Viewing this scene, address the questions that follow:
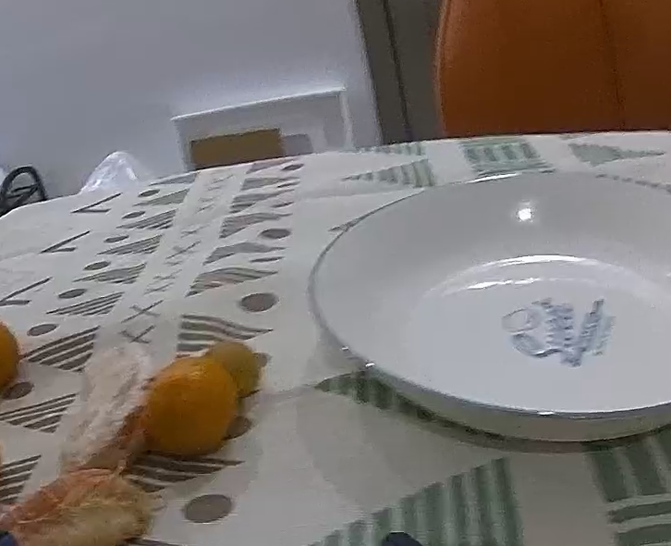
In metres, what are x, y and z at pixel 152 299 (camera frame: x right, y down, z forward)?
(-0.102, 0.014, 0.379)

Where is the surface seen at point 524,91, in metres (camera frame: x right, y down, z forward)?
(0.221, -0.210, 0.757)

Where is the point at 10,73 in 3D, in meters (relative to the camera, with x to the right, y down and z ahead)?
(-0.923, -0.621, 1.825)

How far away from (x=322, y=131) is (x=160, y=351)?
1.532 m

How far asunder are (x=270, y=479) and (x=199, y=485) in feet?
0.094

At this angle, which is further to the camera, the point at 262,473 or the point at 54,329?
the point at 54,329

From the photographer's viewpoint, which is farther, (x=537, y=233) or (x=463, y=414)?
(x=537, y=233)

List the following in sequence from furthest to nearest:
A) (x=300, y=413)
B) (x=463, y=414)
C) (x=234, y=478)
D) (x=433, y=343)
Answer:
(x=433, y=343) > (x=300, y=413) > (x=234, y=478) > (x=463, y=414)

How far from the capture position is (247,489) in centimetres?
24.5

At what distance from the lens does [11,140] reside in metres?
1.919

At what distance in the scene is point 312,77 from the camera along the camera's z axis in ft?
5.837

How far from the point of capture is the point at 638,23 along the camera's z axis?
77.0 cm

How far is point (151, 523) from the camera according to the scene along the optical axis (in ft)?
0.769

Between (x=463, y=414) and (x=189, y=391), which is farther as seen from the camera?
(x=189, y=391)

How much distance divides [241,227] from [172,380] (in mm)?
220

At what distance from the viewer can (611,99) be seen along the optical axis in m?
0.797

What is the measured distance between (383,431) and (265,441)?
4.7cm

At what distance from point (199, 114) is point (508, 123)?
1.235 m

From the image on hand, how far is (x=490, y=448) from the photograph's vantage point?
24.7 centimetres

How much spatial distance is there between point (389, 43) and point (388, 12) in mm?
81

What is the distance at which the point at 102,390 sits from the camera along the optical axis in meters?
0.300

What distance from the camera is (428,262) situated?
13.96 inches

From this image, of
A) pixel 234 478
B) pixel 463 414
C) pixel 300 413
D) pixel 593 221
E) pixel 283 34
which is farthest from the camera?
pixel 283 34
